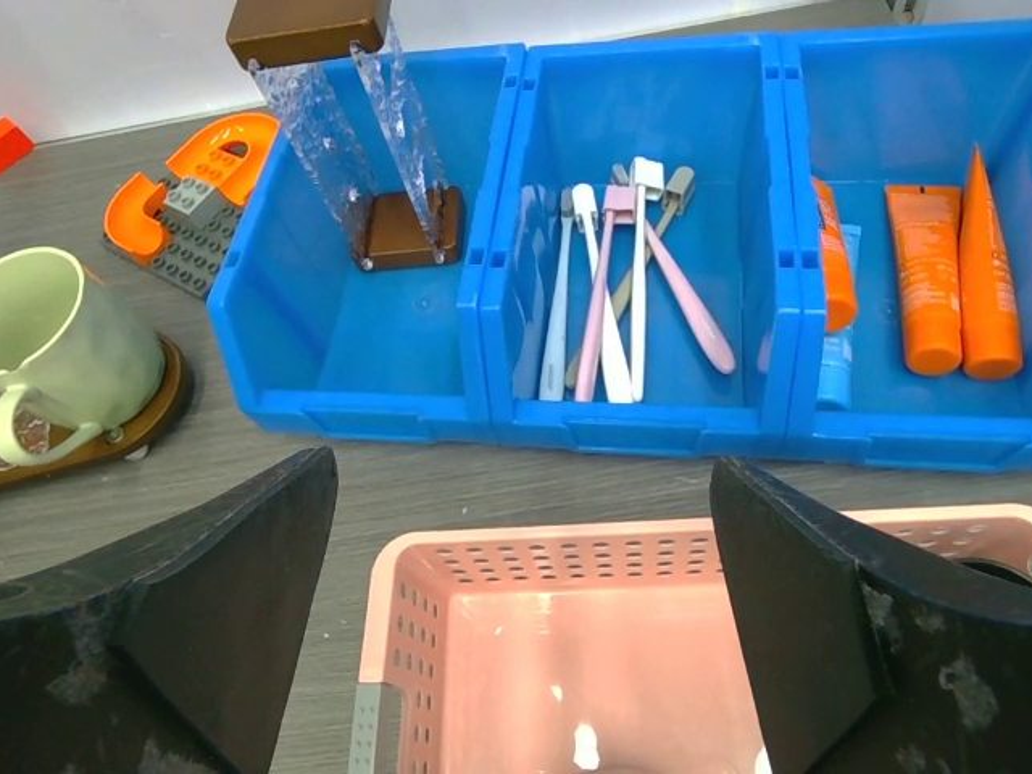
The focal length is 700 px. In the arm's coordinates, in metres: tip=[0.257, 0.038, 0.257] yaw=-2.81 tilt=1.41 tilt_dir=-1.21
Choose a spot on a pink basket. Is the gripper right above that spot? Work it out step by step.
Pink basket: at (553, 665)
Going straight down, the gripper lands at: (604, 660)
Gap right in the image ≈ -0.026 m
Gap up in the image ≈ -0.002 m
Image right, in the arm's axes = (cos(yaw), sin(yaw)) = (cos(-2.81), sin(-2.81)) = (-0.946, -0.326)
Image up, in the arm's axes = (-sin(yaw), cos(yaw)) = (0.326, -0.946)
Move = gap right × image right + gap up × image up = -0.026 × (-0.946, -0.326) + (-0.002) × (0.326, -0.946) = (0.024, 0.010) m
New position = tip + move = (0.257, 0.038) + (0.024, 0.010) = (0.281, 0.048) m
Distance to move = √(0.024² + 0.010²) = 0.026 m
Lined up (within 0.02 m)? 0.026 ≥ 0.02, so no
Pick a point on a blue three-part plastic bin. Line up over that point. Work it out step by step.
Blue three-part plastic bin: at (387, 355)
Going straight down, the gripper lands at: (604, 660)
Gap right in the image ≈ -0.136 m
Gap up in the image ≈ 0.197 m
Image right, in the arm's axes = (cos(yaw), sin(yaw)) = (cos(-2.81), sin(-2.81)) = (-0.946, -0.326)
Image up, in the arm's axes = (-sin(yaw), cos(yaw)) = (0.326, -0.946)
Move = gap right × image right + gap up × image up = -0.136 × (-0.946, -0.326) + 0.197 × (0.326, -0.946) = (0.193, -0.142) m
New position = tip + move = (0.257, 0.038) + (0.193, -0.142) = (0.450, -0.104) m
Distance to move = √(0.193² + (-0.142)²) = 0.240 m
Already lined up (within 0.02 m)? 0.240 ≥ 0.02, so no
